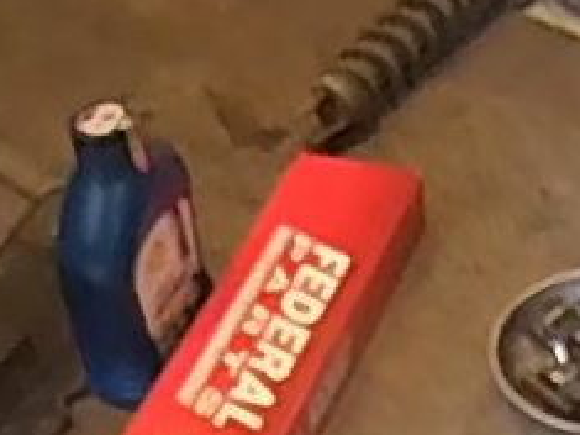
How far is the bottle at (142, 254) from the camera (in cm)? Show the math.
Edge pixels: (90, 104), (148, 392)
Physical size ≈ 19.1 cm
Size in the image = √((148 − 90)² + (392 − 104)²) = 294 px
Focal length ≈ 1580 px
Distance = focal length × physical size / size in the image = 1580 × 19.1 / 294 = 102.6 cm
